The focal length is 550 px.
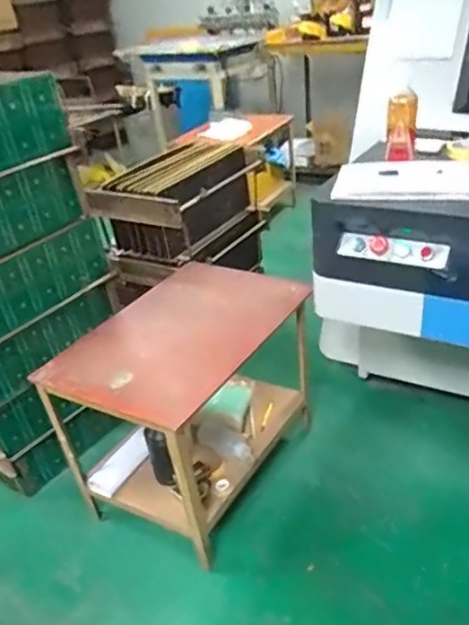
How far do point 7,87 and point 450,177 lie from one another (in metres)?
0.992

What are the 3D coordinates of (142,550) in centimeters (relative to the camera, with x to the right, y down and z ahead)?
(-25.1, 64.7, 143.4)

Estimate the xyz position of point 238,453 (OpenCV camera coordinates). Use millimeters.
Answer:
(10, 386, 1457)

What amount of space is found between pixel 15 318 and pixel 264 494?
813mm

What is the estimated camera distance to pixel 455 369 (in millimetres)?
1720

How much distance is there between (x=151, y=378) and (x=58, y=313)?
16.50 inches

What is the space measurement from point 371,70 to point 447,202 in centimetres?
98.4

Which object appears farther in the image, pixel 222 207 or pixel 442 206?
pixel 222 207

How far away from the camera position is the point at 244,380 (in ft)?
5.753

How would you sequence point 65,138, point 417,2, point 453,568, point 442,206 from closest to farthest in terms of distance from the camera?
point 442,206 → point 453,568 → point 65,138 → point 417,2

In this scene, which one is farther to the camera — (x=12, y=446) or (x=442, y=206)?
(x=12, y=446)

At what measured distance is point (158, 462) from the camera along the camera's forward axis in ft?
4.531

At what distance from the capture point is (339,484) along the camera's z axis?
1.487m

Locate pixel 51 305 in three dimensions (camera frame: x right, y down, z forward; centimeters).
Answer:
(-49.5, -0.8, 155.7)

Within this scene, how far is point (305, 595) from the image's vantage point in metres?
1.250

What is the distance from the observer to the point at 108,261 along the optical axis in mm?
1632

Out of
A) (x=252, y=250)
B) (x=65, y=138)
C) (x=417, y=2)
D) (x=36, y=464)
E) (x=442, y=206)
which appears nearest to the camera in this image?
(x=442, y=206)

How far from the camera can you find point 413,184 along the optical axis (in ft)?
4.198

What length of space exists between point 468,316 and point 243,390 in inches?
29.67

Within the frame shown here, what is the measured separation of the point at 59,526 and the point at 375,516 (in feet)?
2.991

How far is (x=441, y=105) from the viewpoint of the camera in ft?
5.635

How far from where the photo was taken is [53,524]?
158.3cm

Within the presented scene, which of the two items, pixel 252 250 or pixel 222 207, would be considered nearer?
pixel 222 207
